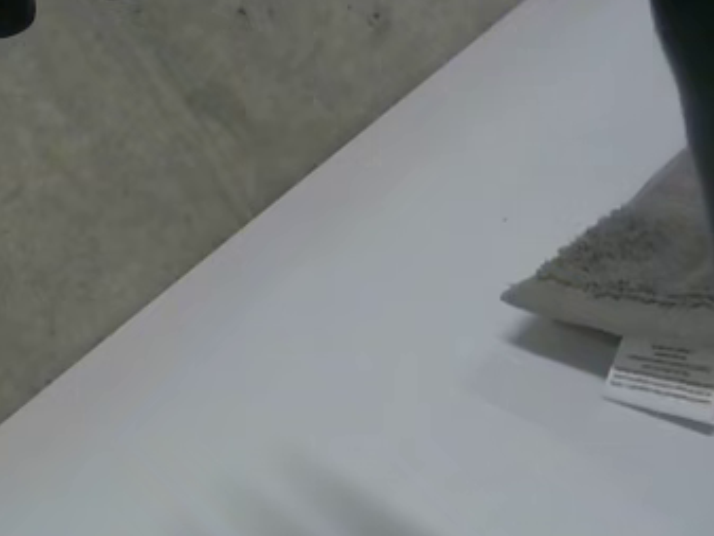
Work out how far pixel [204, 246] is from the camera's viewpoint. 72.1 centimetres.
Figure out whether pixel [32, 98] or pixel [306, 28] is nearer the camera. Pixel [32, 98].
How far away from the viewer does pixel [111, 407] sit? 53.7 centimetres.
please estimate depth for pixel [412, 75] 80.9 centimetres.
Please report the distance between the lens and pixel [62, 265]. 66.3 centimetres.
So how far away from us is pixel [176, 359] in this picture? 54.4 centimetres.
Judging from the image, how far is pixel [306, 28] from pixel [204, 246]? 21.8 centimetres.
